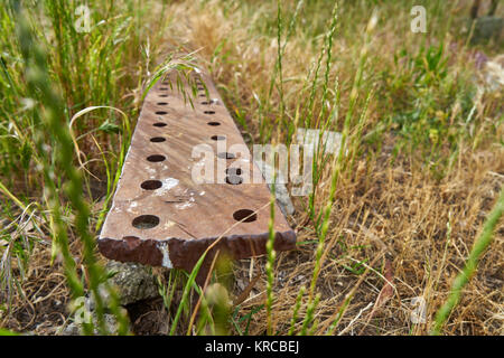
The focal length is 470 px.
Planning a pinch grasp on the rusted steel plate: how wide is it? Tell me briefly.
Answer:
About 15.3 cm, judging by the image.
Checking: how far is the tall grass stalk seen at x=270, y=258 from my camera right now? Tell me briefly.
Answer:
Depth: 33.5 cm.
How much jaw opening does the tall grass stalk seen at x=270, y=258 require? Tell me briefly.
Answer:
Best guess: 0.4 cm.
